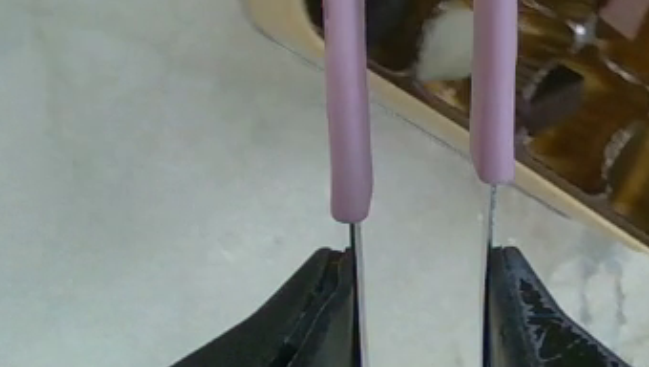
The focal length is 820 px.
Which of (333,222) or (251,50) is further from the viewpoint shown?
(333,222)

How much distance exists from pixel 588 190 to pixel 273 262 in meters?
0.11

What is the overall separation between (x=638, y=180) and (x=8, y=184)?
0.22 meters

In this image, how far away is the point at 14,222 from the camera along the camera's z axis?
0.26 metres

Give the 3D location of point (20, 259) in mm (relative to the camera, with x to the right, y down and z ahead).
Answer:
(-89, 22, 266)

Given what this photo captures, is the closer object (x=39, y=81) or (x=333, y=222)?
(x=39, y=81)

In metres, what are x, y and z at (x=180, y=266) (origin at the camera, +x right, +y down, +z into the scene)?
(-0.046, 0.027, 0.284)

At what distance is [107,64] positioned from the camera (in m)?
0.26

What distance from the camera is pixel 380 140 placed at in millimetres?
297

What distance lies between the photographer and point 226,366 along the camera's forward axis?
0.09 metres

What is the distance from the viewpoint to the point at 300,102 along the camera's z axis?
0.28 m

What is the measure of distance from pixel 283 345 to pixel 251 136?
0.610 feet

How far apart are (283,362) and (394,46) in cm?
17.5

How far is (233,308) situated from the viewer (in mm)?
294

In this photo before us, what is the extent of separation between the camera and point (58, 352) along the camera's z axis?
27.8 centimetres

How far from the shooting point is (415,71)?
26.7 centimetres

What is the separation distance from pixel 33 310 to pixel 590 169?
186 mm

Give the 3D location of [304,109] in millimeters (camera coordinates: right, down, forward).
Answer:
(-6, -25, 284)

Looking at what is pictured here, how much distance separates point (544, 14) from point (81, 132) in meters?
0.15

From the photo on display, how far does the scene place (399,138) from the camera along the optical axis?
0.30m
